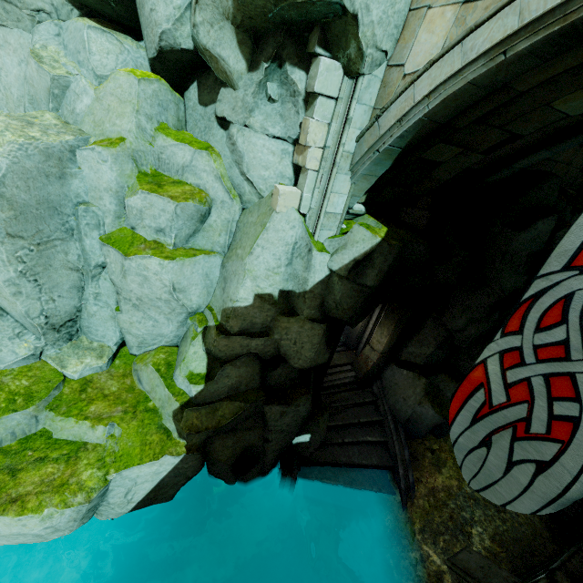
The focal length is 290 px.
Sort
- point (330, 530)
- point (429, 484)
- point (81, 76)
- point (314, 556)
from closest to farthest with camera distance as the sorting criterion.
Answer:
point (81, 76) → point (314, 556) → point (330, 530) → point (429, 484)

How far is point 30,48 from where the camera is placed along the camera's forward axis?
643cm

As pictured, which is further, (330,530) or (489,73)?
(330,530)

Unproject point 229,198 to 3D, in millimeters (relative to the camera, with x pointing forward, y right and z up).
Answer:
(6855, -1467, 2196)

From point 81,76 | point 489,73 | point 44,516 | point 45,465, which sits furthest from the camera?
point 81,76

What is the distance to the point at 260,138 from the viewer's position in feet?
19.7

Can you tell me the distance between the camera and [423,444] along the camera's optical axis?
10.5 metres

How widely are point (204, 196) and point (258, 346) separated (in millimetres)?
3762

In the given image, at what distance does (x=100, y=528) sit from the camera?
7.67m

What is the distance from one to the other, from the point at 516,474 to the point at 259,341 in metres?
5.09

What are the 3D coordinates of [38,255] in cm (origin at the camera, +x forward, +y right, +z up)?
(612, -531, 76)

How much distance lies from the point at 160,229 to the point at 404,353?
9.31 m

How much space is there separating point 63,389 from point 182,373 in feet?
9.11

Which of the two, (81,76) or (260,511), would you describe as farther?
(260,511)

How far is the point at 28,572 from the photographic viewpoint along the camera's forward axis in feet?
22.2

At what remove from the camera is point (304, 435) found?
9.03m

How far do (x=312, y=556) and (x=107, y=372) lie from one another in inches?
298

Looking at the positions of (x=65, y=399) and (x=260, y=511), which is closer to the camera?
(x=65, y=399)

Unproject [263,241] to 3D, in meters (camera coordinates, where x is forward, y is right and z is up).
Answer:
(6.23, -0.59, 1.06)

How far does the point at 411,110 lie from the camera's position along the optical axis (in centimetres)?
446

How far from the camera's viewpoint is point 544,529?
350 inches

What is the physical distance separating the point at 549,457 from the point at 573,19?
14.6ft

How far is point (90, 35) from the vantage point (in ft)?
20.8
